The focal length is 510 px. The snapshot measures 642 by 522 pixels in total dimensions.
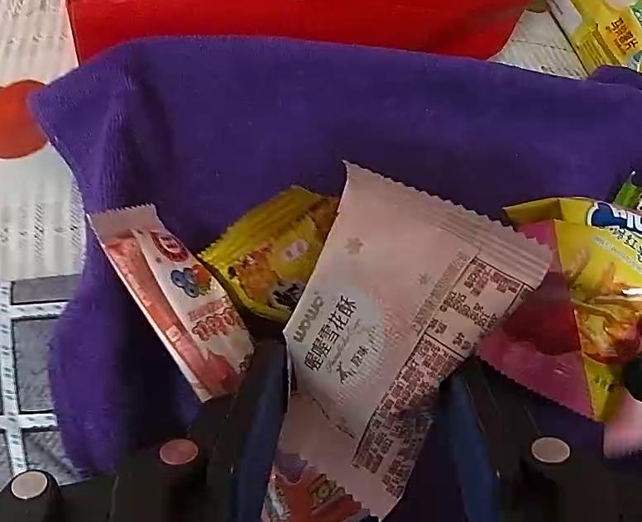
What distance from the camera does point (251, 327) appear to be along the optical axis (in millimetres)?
161

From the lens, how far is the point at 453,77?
22.0cm

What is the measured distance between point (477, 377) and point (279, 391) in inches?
1.68

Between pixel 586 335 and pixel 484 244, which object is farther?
pixel 586 335

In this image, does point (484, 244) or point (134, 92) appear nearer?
point (484, 244)

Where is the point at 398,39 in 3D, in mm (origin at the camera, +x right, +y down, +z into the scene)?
(36, -106, 226)

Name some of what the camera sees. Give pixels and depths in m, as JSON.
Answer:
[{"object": "pale pink wrapped pastry", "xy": [404, 313], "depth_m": 0.109}, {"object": "purple cloth", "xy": [371, 115], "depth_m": 0.217}]

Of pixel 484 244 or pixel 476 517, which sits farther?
pixel 484 244

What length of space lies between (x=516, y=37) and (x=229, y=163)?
236 millimetres

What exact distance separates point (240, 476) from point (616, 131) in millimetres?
279

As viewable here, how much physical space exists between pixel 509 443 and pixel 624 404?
10.7cm

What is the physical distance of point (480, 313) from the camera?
10.3 cm

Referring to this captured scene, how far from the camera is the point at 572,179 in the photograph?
0.243 meters

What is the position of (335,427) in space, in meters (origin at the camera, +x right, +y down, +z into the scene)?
(0.003, 0.040, 0.119)

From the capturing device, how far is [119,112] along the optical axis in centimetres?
16.7

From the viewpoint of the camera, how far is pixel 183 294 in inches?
5.59

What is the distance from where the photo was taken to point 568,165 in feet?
0.807

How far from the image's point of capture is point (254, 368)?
0.105m
